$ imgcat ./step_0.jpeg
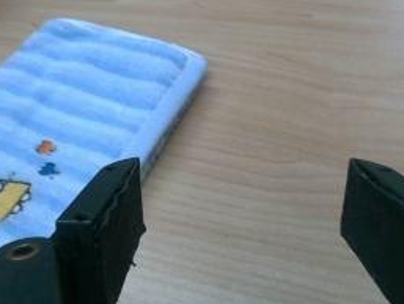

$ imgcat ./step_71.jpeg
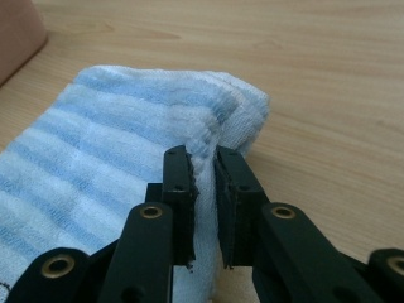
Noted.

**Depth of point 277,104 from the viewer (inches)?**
7.0 in.

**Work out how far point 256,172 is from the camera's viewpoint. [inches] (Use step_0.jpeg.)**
7.2 in.

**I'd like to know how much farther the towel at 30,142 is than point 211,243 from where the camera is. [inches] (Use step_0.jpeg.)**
1.2 in.

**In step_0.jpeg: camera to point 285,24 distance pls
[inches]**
10.6 in.

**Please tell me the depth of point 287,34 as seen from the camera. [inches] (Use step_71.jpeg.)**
8.6 in.

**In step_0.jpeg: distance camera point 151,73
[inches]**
8.1 in.

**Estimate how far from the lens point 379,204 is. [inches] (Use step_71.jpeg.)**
5.4 in.

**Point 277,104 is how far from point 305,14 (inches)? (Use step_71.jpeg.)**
4.1 in.

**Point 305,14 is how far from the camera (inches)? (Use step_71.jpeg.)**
9.1 in.

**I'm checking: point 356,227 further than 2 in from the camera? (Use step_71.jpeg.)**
Yes.

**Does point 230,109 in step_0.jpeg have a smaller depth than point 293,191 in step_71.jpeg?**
No.

